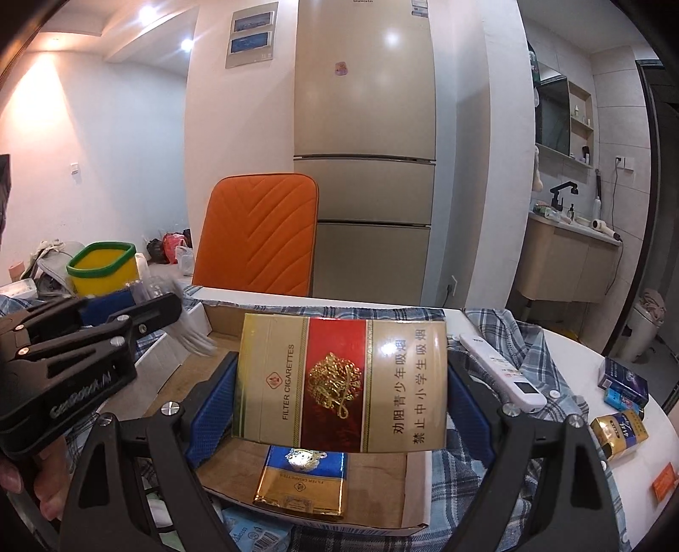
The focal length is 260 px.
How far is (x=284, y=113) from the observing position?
4.065 feet

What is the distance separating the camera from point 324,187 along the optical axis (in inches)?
36.11

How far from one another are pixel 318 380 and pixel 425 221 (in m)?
0.937

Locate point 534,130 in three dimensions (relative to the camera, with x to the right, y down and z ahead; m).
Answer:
(0.854, -0.670, 0.743)

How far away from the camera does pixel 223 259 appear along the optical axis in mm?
622

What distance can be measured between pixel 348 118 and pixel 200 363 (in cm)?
89.2

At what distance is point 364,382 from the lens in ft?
0.317

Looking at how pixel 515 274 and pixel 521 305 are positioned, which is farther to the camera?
pixel 521 305

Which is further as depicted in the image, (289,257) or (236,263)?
(236,263)

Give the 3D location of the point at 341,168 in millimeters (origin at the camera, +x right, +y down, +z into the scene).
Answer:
(10, -416, 879)

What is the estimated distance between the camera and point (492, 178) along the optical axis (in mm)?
881

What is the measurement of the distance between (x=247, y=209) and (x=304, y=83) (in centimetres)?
59.6

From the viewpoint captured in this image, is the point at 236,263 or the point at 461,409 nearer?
the point at 461,409

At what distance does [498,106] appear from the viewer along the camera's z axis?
2.431ft

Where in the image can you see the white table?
[576,361]

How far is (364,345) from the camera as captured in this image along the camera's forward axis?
10.3cm

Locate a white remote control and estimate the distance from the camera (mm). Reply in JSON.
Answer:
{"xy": [500, 370], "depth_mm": 204}

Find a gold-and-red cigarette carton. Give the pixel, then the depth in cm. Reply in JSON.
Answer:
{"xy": [341, 381], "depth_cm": 9.7}

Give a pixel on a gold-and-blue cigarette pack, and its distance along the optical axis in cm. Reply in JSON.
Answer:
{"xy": [301, 484], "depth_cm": 12.6}

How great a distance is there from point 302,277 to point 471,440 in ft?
1.545

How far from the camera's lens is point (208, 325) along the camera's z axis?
281 millimetres
